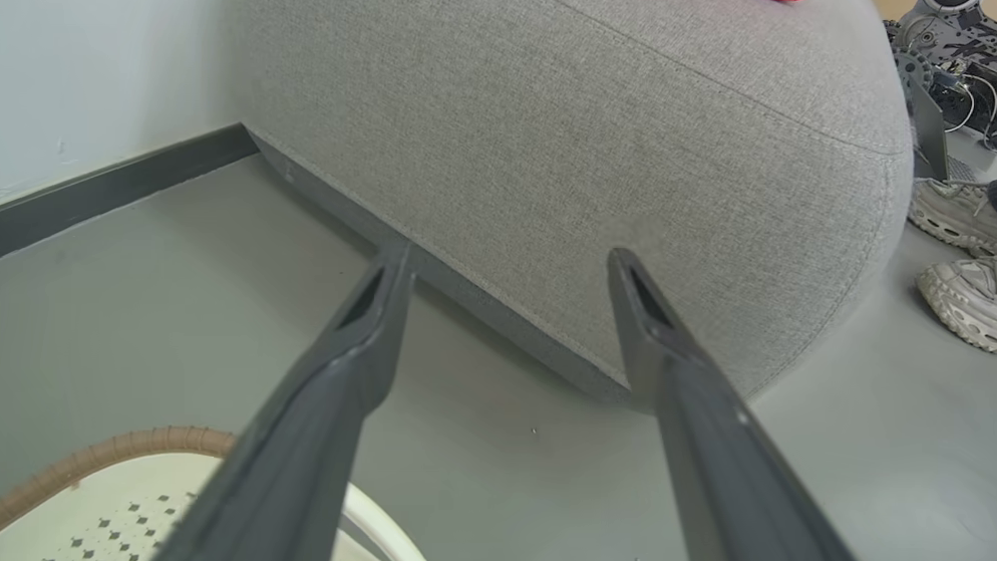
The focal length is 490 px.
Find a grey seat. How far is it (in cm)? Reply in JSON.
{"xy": [536, 101], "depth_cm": 29.7}
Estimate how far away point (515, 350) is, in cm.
48.6
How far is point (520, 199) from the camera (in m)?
0.327
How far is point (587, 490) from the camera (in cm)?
41.2
